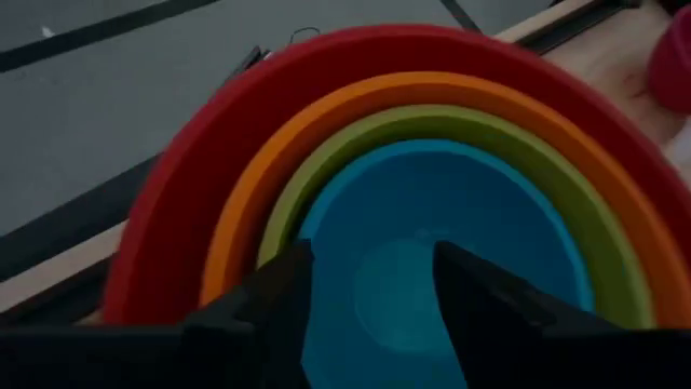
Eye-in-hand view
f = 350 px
- TCP delta to the red bowl at (x=154, y=281): 3 inches left, 1 inch down, 0 inches forward
